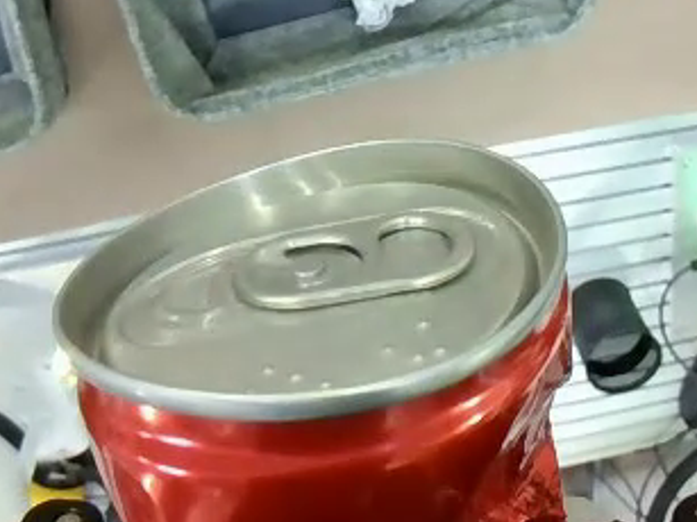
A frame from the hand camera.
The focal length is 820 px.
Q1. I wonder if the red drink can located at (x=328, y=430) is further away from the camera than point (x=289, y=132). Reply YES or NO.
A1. NO

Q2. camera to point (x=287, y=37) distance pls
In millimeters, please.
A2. around 553 millimeters

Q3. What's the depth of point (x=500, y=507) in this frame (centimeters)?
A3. around 10.2 centimeters

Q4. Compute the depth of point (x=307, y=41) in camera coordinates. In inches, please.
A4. around 21.8 inches

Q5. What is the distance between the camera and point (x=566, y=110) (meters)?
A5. around 0.600 meters

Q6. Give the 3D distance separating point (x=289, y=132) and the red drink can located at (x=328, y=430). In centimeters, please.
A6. around 52.3 centimeters

